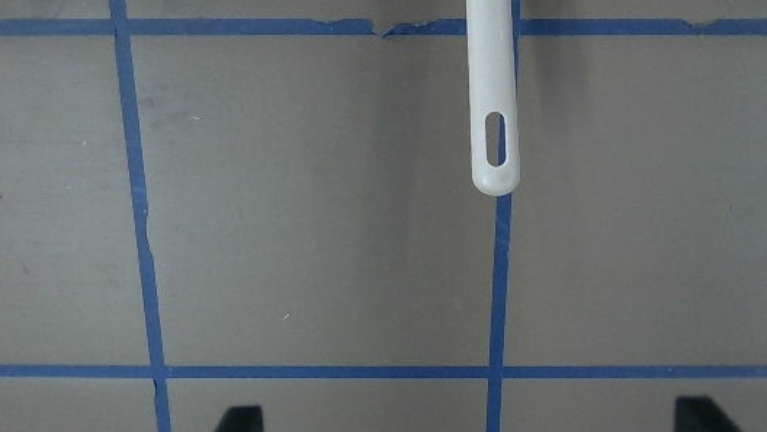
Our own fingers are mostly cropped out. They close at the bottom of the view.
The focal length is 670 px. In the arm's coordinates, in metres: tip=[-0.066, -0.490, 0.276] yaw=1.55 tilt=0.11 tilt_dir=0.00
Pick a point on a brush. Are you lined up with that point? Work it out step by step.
Brush: pixel (485, 10)
Spot straight below the gripper: (433, 169)
Offset right in the image ~ 0.027 m
Offset up in the image ~ 0.098 m
Image right, in the arm's axes = (cos(yaw), sin(yaw)) = (cos(1.55), sin(1.55)) = (0.021, 1.000)
Image up, in the arm's axes = (-sin(yaw), cos(yaw)) = (-1.000, 0.021)
Move = offset right * image right + offset up * image up = 0.027 * (0.021, 1.000) + 0.098 * (-1.000, 0.021) = (-0.097, 0.029) m
Goal = tip + move = (-0.066, -0.490) + (-0.097, 0.029) = (-0.163, -0.461) m
Distance to move = sqrt((-0.097)**2 + 0.029**2) = 0.101 m
Lined up (within 0.02 m)? 0.101 >= 0.02, so no
